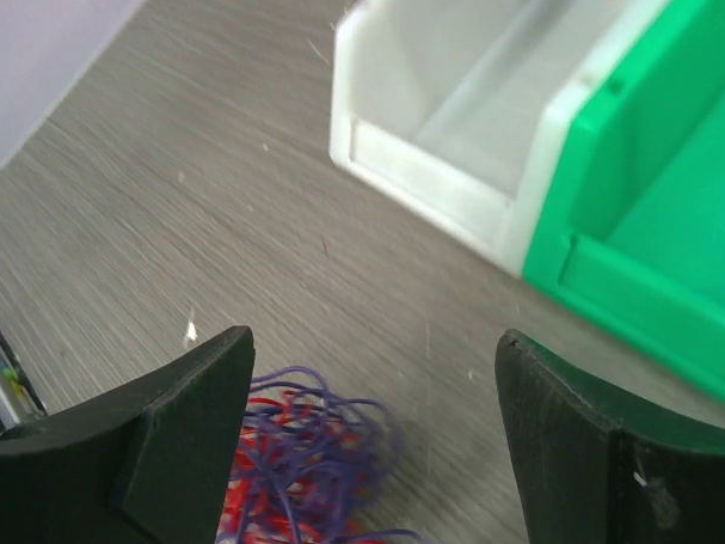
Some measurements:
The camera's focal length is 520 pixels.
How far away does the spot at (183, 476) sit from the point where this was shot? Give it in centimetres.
About 10.0 centimetres
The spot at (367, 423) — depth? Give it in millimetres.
About 236 millimetres
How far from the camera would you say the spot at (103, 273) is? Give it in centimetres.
About 36.2 centimetres
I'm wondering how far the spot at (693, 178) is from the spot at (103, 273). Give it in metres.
About 0.355 metres
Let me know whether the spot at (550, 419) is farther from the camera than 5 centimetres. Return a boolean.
True
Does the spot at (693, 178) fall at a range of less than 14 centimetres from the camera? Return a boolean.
False
